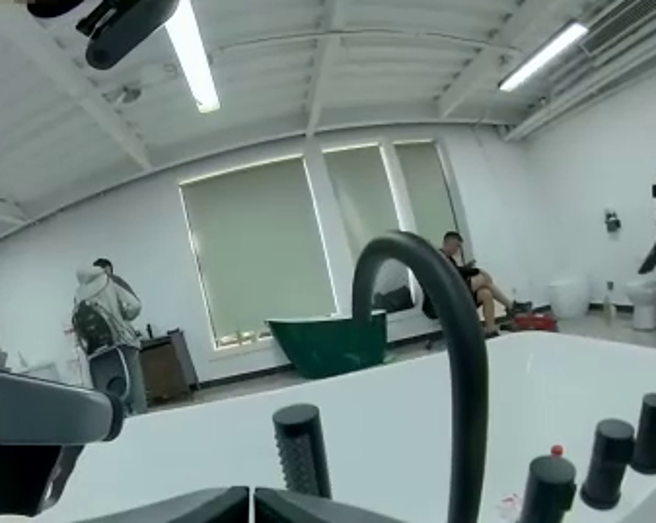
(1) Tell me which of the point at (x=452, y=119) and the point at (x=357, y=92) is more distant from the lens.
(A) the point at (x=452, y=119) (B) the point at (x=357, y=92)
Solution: A
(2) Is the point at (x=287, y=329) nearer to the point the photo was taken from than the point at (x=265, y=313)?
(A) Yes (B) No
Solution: A
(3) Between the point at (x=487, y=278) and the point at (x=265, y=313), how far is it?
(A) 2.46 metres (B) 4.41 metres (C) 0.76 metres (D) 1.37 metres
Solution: A
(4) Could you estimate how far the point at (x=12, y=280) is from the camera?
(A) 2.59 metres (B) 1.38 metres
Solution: A
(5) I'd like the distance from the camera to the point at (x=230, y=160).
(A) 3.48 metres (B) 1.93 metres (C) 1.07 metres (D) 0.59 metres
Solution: A
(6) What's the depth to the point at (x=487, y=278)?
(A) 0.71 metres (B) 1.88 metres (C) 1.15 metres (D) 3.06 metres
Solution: D
